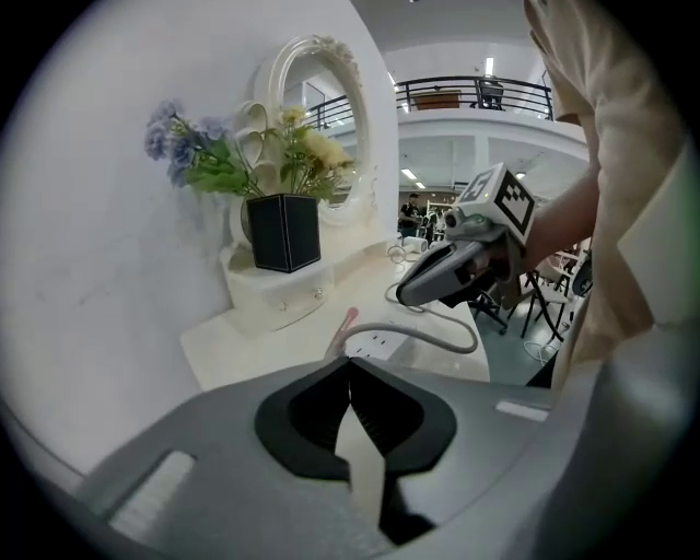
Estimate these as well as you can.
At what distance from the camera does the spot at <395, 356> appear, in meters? Depth: 0.196 m.
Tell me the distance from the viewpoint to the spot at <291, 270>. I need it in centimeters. It's about 25.5 cm away.
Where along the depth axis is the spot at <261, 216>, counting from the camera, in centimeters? 23.7 cm or so.
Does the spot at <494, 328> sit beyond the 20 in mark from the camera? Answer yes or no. Yes
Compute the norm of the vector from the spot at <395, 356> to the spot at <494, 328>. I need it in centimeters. It's about 188.4 cm.
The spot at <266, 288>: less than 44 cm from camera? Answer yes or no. Yes
